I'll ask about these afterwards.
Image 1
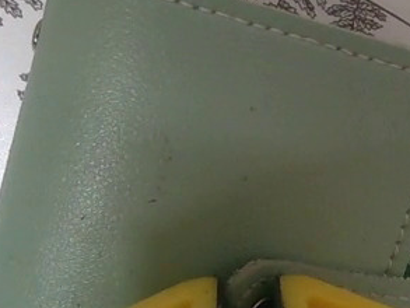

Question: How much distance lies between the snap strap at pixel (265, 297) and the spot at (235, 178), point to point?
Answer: 0.8 in.

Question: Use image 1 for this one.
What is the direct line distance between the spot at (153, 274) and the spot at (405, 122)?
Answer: 2.0 in.

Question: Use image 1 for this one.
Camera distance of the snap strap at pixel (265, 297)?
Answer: 3.7 in.

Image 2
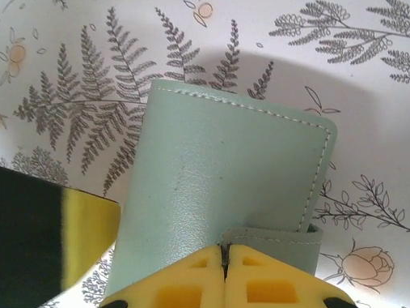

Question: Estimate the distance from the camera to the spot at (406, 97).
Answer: 4.8 in.

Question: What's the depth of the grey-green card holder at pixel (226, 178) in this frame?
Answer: 4.3 in.

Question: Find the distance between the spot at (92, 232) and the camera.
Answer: 4.9 in.

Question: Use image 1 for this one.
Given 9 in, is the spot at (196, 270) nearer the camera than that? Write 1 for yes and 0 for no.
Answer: 1

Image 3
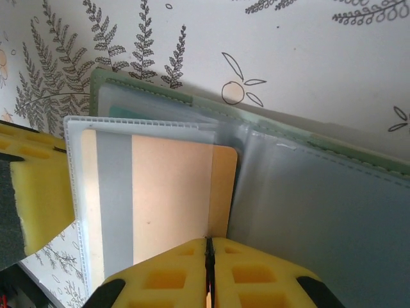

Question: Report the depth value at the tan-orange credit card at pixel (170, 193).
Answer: 3.7 in.

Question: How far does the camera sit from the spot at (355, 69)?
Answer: 2.6 in.

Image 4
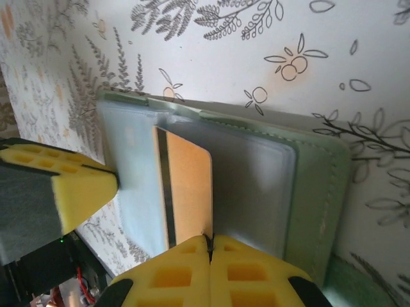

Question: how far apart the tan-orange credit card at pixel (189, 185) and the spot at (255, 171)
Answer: 1.3 in.

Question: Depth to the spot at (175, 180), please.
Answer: 4.6 in.

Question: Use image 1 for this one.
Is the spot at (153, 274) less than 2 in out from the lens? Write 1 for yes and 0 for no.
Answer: 0

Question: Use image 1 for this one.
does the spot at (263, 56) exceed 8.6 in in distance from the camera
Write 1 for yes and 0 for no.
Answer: 0

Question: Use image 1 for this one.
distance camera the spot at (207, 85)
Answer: 3.5 in.

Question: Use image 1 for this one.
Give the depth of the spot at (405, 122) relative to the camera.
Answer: 3.7 in.

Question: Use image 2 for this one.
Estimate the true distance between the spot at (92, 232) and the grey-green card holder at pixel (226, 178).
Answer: 2.2 in.

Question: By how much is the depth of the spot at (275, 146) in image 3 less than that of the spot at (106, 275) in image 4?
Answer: 8.8 in.

